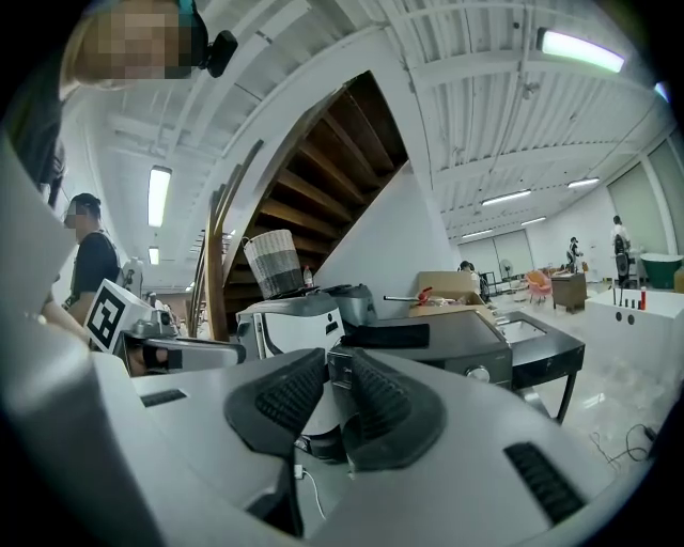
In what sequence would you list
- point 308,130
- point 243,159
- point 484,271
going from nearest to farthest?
1. point 308,130
2. point 243,159
3. point 484,271

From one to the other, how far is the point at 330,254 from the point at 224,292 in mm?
1393

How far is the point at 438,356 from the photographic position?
37.5 cm

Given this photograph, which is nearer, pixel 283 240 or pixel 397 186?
pixel 283 240

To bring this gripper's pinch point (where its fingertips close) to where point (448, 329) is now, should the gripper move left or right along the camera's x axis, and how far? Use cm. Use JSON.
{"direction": "right", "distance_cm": 42.7}

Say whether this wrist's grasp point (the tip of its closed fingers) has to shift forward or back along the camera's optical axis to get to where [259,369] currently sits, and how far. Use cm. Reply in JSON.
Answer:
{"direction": "back", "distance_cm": 4.6}

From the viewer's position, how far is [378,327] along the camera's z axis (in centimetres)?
77.6

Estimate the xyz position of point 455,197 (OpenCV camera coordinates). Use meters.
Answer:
(2.417, -1.589, 2.859)

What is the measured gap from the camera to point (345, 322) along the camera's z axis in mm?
1496

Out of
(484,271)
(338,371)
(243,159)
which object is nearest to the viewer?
(338,371)

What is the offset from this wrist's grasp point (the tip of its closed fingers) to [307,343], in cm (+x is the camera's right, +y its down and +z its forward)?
(-18.5, 34.0, 72.0)

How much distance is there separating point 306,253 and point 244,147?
55.13 inches

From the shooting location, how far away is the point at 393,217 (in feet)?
6.196

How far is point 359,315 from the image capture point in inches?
58.70

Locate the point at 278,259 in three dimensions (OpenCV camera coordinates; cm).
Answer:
(-43.2, -8.3, 104.3)

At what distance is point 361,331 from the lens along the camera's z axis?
73.3 cm

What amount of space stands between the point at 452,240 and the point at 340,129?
5.726 m

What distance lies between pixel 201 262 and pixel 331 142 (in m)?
2.083

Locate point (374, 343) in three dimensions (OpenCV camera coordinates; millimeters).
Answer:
(120, 270, 568)

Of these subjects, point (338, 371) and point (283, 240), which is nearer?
point (338, 371)

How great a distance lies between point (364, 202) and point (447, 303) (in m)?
1.505

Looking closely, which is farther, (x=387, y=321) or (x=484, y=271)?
(x=484, y=271)

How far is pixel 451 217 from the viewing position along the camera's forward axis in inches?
147.51

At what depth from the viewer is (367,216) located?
2022mm

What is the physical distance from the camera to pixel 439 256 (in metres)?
1.669

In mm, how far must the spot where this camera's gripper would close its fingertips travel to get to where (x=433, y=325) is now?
722

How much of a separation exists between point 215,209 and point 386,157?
196.8cm
